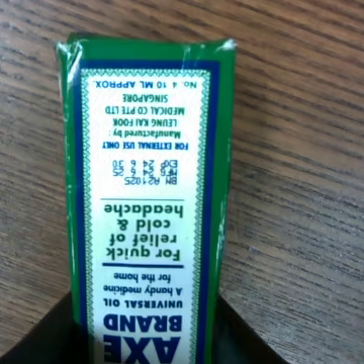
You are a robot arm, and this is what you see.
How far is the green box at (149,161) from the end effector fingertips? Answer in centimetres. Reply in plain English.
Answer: Measured at the fingertips, my distance to the green box at (149,161) is 5.1 cm.
